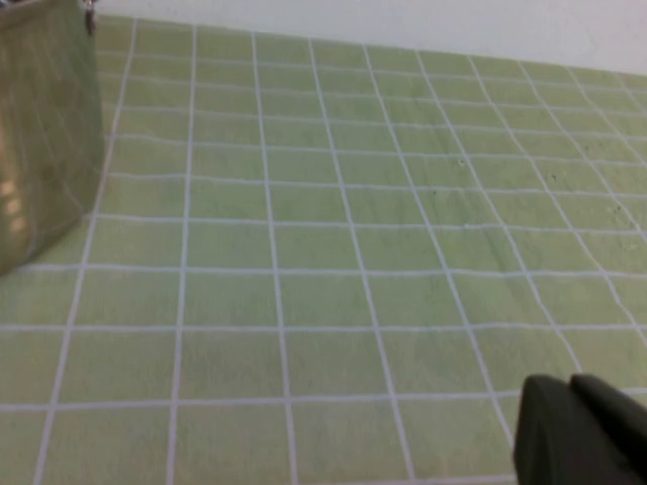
farther item, the spot at pixel (534, 51) vs the spot at pixel (75, 303)	the spot at pixel (534, 51)
depth of the pot @ (40, 132)	11 inches
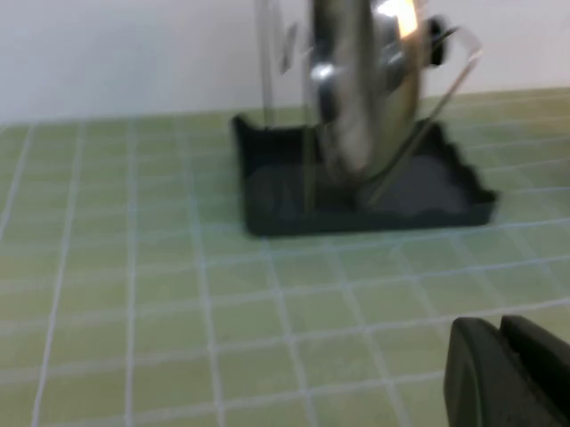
farther item, the spot at pixel (258, 94) vs the lid @ (357, 89)	the spot at pixel (258, 94)
depth of the spot at pixel (432, 80)	26 inches
